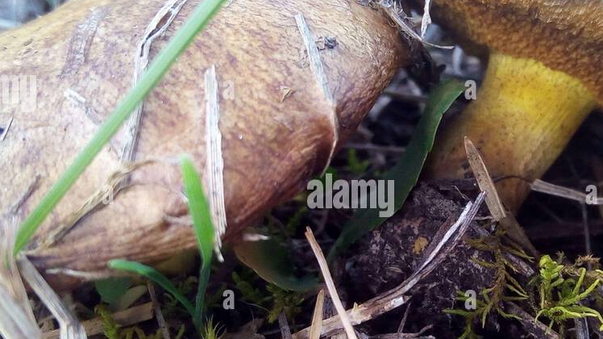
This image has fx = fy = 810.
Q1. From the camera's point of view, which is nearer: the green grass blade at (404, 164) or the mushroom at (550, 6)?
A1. mushroom

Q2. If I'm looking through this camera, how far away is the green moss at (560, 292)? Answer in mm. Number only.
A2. 133

